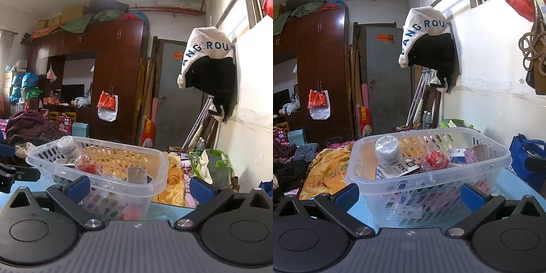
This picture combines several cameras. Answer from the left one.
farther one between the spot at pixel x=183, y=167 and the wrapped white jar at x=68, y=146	The spot at pixel x=183, y=167.
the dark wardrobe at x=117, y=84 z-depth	237.9 centimeters.
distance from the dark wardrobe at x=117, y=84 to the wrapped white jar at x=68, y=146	223.6 centimeters.
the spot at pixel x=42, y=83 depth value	270.4 centimeters.
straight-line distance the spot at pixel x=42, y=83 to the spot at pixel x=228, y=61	321.2 centimeters.
